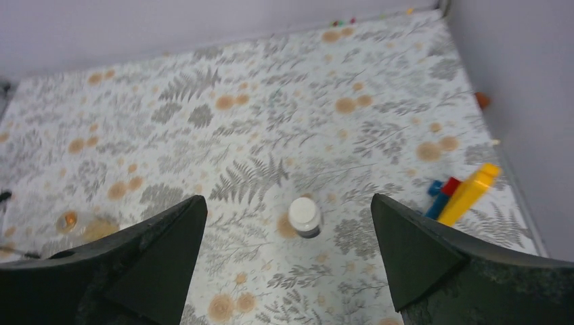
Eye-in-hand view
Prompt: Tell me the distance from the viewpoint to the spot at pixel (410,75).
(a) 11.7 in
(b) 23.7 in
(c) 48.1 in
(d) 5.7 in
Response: (b) 23.7 in

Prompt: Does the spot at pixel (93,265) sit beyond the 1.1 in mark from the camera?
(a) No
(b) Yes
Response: (b) Yes

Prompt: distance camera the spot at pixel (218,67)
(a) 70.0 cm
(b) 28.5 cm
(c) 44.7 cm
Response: (a) 70.0 cm

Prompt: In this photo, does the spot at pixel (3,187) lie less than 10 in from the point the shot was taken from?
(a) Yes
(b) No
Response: (b) No

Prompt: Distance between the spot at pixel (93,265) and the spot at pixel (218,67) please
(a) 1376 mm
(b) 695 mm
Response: (b) 695 mm

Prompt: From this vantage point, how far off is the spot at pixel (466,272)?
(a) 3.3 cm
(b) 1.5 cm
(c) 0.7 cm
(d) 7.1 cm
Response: (d) 7.1 cm

